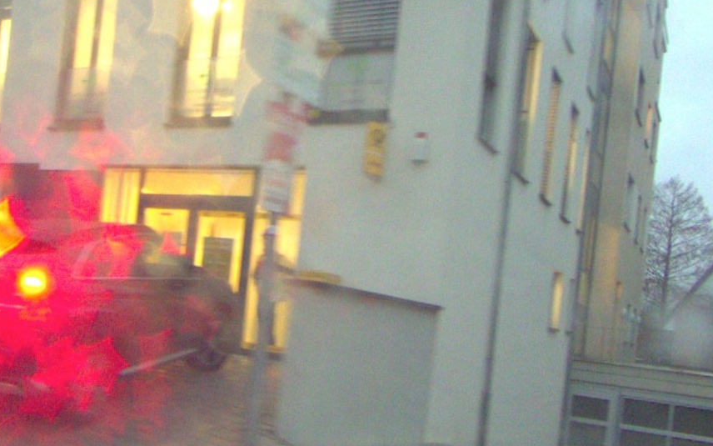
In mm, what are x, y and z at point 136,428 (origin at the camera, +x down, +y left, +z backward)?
(1702, 1891, -6822)

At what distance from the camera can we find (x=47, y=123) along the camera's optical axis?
14.0 meters

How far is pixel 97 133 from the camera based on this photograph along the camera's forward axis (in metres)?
13.5

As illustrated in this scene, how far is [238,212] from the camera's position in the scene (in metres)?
12.6

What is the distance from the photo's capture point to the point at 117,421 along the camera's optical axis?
22.7 feet

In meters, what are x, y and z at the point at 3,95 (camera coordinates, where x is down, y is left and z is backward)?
(-2.31, 6.44, -14.42)

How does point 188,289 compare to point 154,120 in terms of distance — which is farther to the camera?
point 154,120

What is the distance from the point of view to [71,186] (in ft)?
44.7

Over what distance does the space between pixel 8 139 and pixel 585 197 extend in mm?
14206

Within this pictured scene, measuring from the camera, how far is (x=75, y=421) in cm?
650

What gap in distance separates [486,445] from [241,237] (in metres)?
5.08

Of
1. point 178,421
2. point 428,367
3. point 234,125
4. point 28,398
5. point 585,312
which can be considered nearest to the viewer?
point 28,398

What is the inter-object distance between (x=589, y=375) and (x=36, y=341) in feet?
59.7

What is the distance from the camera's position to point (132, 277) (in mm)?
7394

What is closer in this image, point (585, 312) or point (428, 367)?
point (428, 367)

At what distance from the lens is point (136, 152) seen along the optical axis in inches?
520

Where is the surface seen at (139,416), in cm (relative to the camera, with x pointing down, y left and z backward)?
(168, 195, -715)

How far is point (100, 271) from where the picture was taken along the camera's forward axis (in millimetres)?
6904

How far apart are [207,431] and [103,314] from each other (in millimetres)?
1344

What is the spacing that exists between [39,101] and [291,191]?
9042mm

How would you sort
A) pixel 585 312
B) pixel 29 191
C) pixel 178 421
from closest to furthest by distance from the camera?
1. pixel 178 421
2. pixel 29 191
3. pixel 585 312

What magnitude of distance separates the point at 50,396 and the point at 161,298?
6.07 ft

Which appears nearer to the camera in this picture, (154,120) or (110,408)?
(110,408)
